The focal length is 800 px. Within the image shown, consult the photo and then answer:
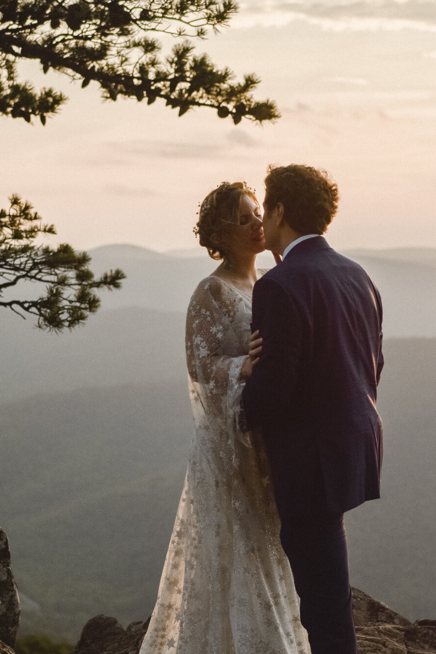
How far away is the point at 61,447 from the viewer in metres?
35.7

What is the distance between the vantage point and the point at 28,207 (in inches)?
217

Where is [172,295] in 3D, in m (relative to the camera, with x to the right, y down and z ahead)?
(-3.44, -2.35, 60.73)

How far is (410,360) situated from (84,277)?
33.9 m

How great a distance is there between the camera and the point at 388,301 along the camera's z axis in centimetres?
5022

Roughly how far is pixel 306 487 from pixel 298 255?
35.5 inches

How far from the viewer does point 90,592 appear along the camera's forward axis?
20.9 meters

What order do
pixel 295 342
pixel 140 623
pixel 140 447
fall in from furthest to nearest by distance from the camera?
1. pixel 140 447
2. pixel 140 623
3. pixel 295 342

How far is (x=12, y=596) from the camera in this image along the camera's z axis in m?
4.65

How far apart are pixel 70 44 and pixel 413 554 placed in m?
19.9

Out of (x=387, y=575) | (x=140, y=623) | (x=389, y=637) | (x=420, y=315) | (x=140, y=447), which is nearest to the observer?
(x=389, y=637)

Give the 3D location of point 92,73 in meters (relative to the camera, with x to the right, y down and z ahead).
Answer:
(-0.72, -1.46, 4.71)

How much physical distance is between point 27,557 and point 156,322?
33.8 meters

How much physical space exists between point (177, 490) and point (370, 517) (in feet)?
22.0

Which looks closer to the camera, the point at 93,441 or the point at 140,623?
the point at 140,623

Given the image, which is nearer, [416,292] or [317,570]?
[317,570]

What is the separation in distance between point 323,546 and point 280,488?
284mm

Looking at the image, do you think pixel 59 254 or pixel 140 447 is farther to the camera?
pixel 140 447

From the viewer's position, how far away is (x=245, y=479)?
11.8ft

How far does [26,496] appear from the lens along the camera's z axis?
103 ft

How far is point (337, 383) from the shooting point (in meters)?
3.07

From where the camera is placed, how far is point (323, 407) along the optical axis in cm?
308

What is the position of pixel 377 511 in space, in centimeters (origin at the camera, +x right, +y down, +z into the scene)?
(522, 602, 2571)
